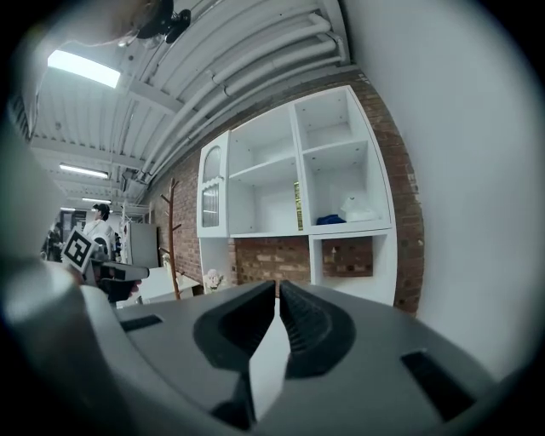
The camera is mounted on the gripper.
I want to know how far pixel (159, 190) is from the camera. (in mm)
The depth is 2132 millimetres.
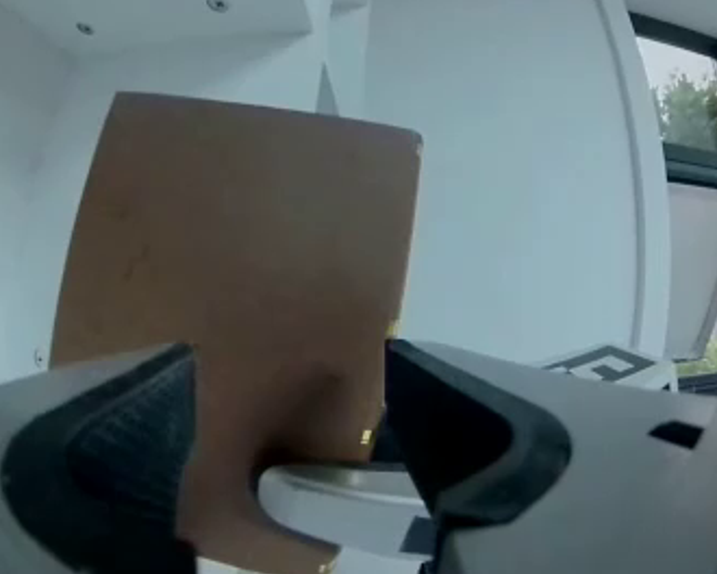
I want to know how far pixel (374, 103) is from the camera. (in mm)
The depth is 781 millimetres.
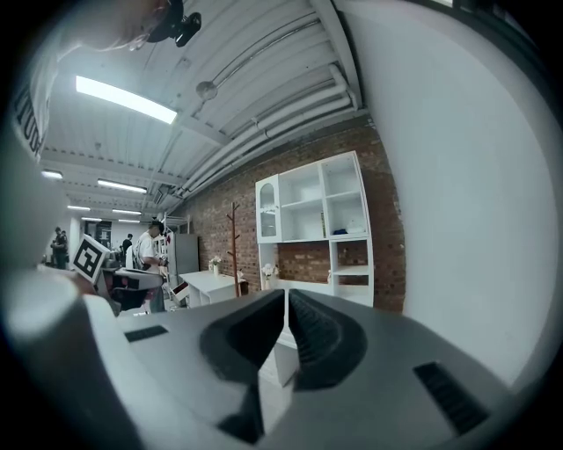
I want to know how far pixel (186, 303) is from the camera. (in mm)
The depth is 1912 millimetres.
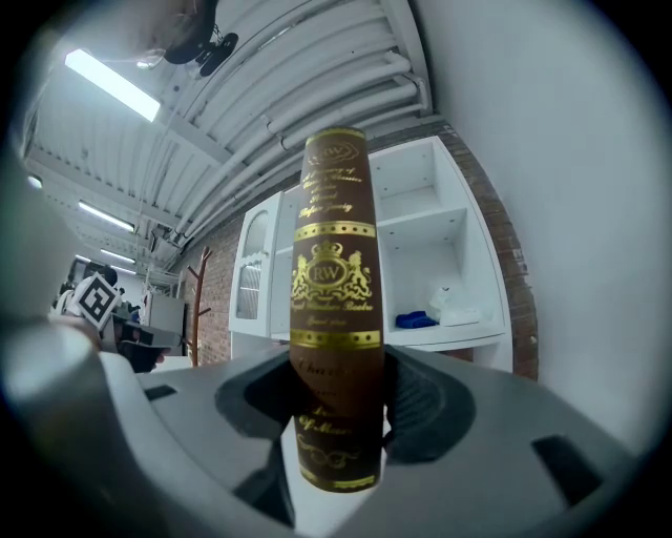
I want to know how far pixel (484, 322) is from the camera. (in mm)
The depth is 274 millimetres.
